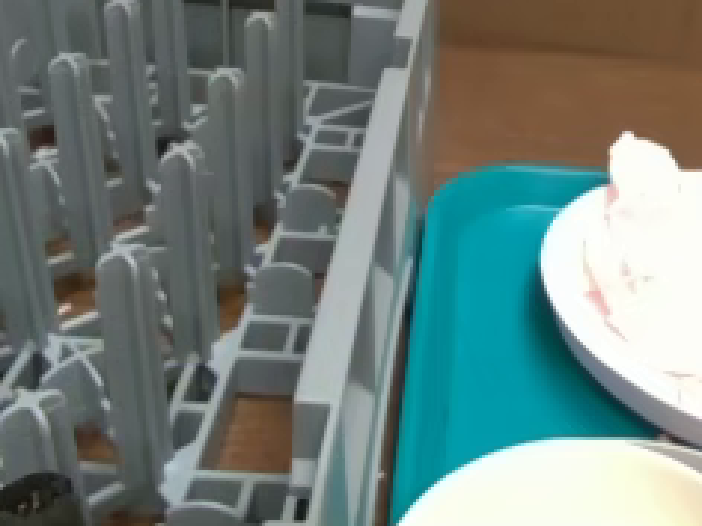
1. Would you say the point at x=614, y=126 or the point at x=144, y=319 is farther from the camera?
The point at x=614, y=126
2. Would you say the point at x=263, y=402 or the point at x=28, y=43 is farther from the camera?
The point at x=28, y=43
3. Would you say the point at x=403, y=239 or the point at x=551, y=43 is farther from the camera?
The point at x=551, y=43
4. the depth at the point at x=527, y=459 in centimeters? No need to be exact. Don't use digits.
Twenty centimetres
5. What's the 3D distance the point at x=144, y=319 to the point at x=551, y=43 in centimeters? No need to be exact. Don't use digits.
Forty-one centimetres
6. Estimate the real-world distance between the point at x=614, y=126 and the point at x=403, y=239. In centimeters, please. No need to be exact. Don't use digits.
Twenty-four centimetres
